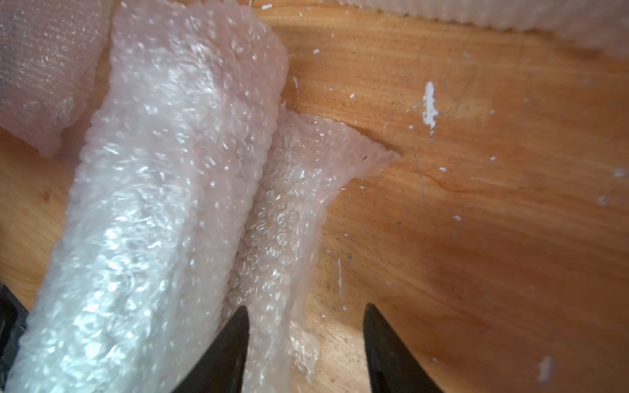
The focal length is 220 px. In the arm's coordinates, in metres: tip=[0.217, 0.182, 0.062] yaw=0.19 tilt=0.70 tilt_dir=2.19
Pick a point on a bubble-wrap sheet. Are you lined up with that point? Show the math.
Bubble-wrap sheet: pixel (125, 315)
Spot straight below the gripper: (335, 289)
Gap right in the image ~ -0.079 m
Gap up in the image ~ -0.001 m
Image right, in the arm's axes = (cos(yaw), sin(yaw)) = (cos(0.19), sin(0.19)) = (0.982, 0.189)
Image up, in the arm's axes = (-sin(yaw), cos(yaw)) = (-0.189, 0.982)
Move = gap right * image right + gap up * image up = -0.079 * (0.982, 0.189) + (-0.001) * (-0.189, 0.982) = (-0.077, -0.016) m
Target = tip + move = (0.217, 0.182) + (-0.077, -0.016) = (0.140, 0.166) m
Distance to move = sqrt((-0.077)**2 + (-0.016)**2) = 0.079 m
Lined up (within 0.02 m)? 0.079 >= 0.02, so no
